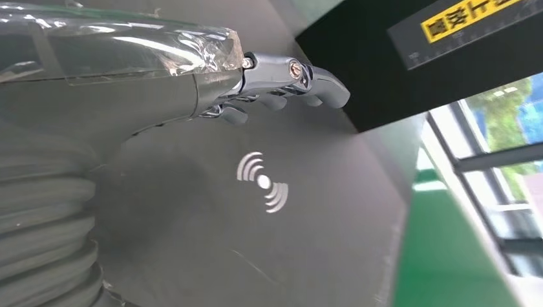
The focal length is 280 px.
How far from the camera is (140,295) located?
0.517 ft

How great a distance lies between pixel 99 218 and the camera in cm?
15.6

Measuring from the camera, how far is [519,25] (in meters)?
0.230

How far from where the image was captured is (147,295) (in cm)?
16.0

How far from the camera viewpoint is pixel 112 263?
153mm

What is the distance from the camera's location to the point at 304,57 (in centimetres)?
34.5

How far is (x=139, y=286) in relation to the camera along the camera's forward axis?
158mm
